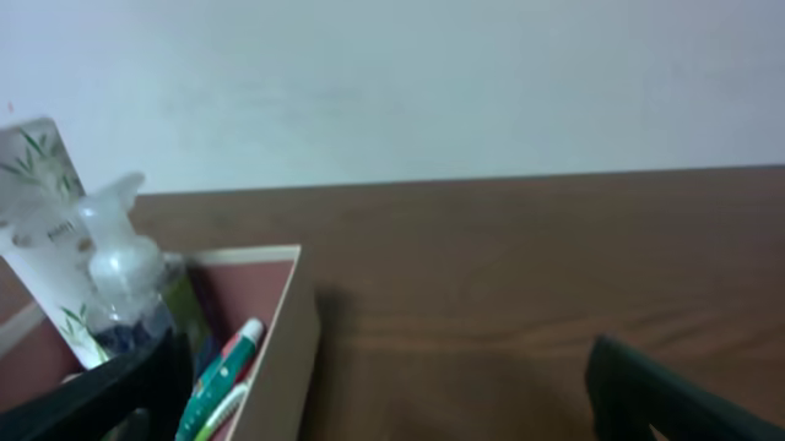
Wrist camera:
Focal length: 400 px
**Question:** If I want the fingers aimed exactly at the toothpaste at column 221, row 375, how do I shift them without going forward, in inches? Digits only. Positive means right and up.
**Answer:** (-5.0, -6.4)

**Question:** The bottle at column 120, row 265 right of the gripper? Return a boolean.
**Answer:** false

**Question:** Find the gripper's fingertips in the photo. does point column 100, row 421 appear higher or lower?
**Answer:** lower

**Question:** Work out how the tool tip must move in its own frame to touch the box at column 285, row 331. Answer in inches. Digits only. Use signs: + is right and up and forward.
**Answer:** (-2.8, -4.3, 5.5)

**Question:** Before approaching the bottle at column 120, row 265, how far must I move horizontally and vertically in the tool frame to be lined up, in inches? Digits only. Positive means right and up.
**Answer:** (-6.7, -2.3)

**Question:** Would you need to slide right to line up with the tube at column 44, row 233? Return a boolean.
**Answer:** false

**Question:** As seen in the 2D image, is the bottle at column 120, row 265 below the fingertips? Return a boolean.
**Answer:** false

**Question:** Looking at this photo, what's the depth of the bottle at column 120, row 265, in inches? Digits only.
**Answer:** 9.8

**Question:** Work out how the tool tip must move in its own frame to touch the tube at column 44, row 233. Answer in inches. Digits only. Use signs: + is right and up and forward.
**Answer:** (-9.0, -1.8, 6.3)

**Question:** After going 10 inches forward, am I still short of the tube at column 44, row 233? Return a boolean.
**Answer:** false

